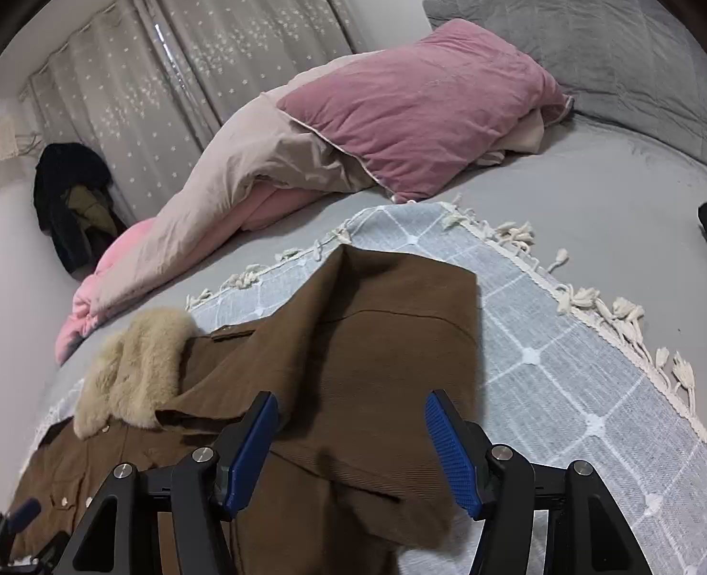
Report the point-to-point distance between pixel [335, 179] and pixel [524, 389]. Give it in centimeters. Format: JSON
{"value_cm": 52.4}
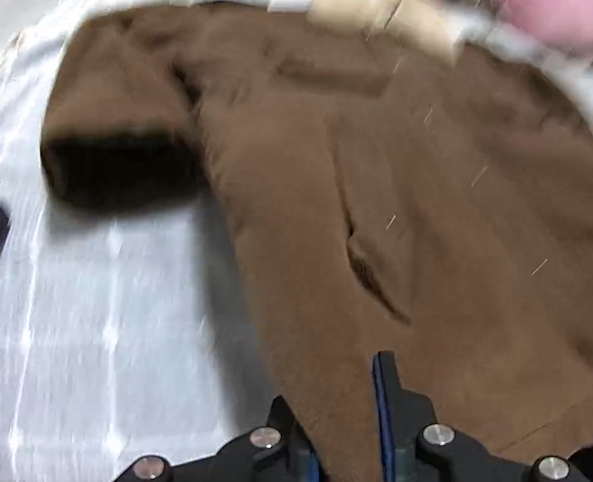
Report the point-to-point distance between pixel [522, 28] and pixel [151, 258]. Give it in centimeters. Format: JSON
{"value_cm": 95.0}
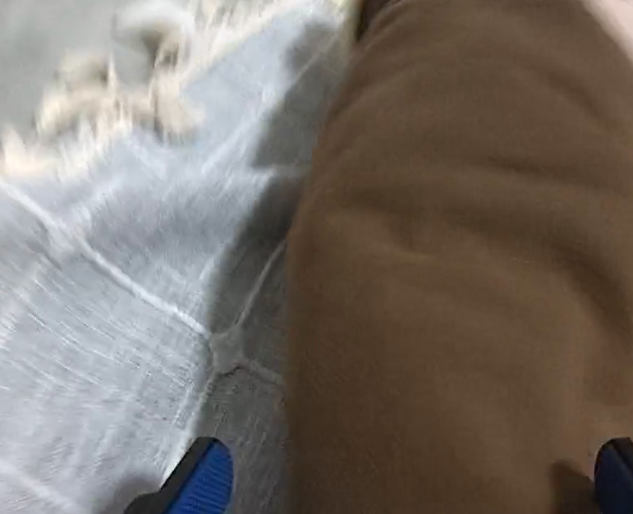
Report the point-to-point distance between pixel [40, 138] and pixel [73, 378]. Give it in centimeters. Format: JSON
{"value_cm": 6.0}
